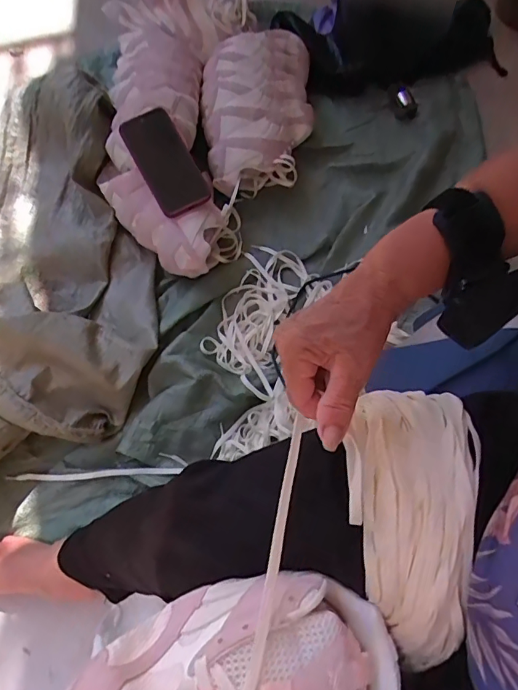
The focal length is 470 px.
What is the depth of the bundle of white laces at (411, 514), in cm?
34.9
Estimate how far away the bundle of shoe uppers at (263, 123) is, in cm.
85.4
